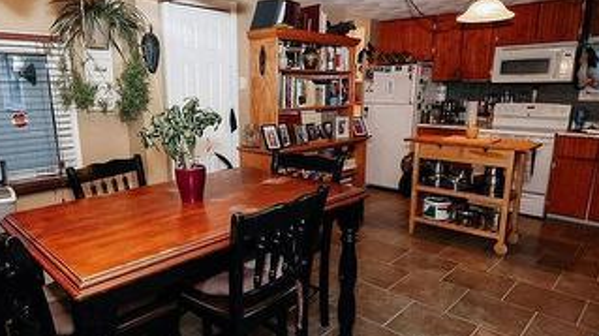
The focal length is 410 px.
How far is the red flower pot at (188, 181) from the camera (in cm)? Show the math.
Opposite edges: (194, 164), (193, 203)
Physical span ≈ 18.1 cm
Apparent span = √((194 - 193)² + (203 - 164)²) = 39 px
Depth = focal length × physical span / apparent span = 410 × 18.1 / 39 = 190.3 cm
